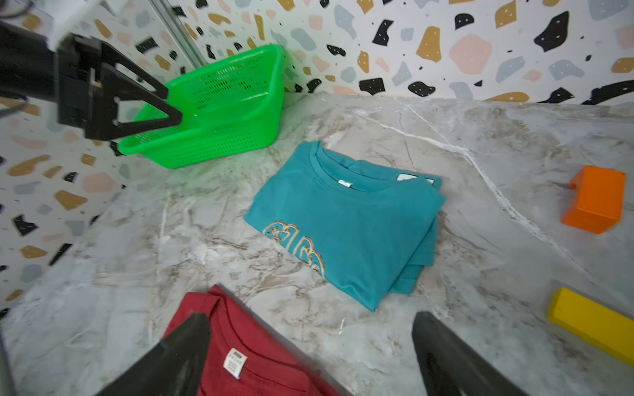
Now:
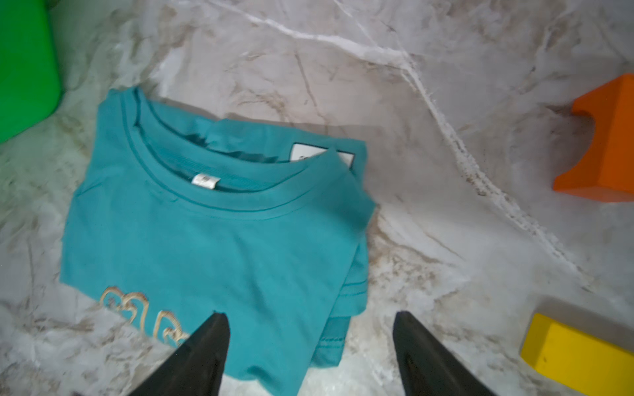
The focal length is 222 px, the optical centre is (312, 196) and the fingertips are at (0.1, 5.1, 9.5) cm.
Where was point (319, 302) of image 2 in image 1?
[402, 251]
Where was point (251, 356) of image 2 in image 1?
[350, 275]
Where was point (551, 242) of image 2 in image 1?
[563, 251]
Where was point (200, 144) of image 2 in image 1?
[346, 168]
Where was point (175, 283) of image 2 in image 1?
[317, 225]
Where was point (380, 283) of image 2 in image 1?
[443, 255]
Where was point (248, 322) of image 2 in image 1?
[355, 254]
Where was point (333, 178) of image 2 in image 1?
[421, 187]
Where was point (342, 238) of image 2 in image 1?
[422, 217]
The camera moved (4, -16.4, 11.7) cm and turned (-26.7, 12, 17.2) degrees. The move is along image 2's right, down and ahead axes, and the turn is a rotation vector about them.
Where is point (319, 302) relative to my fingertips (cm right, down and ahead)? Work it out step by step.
In image 1: (402, 251)
Lens distortion: small
Without the rotation = (402, 251) rotated by (26.7, -12, -17.2) degrees = (349, 125)
Shift in y = 125 - 302 = -177 px
Pixels from centre = 125 - 196 = -71 px
Depth = (focal length · move down - pixels from centre · move ahead) / shift = (222 · (-16.4) - (-71) · 11.7) / (-177) = (-3640.8 - (-830.7)) / (-177) = -2810.1 / (-177) = 15.9 cm
Right of the camera ≈ 0.5 cm
Down from the camera ≈ 7.0 cm
Offset = (right, down, depth) - fingertips = (0.5, 7.0, 15.9) - (0.1, 5.1, 9.5) = (0.4, 1.9, 6.4) cm
Between the fingers? no
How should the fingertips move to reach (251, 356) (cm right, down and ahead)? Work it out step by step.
In image 1: (350, 275)
Lens distortion: small
Without the rotation = (350, 275) rotated by (26.7, -12, -17.2) degrees = (308, 162)
Shift in y = 162 - 356 = -194 px
Pixels from centre = 162 - 196 = -34 px
Depth = (focal length · move down - pixels from centre · move ahead) / shift = (222 · (-16.4) - (-34) · 11.7) / (-194) = (-3640.8 - (-397.8)) / (-194) = -3243 / (-194) = 16.7 cm
Right of the camera ≈ -4.6 cm
Down from the camera ≈ 11.3 cm
Offset = (right, down, depth) - fingertips = (-4.6, 11.3, 16.7) - (0.1, 5.1, 9.5) = (-4.7, 6.2, 7.2) cm
Between the fingers? no
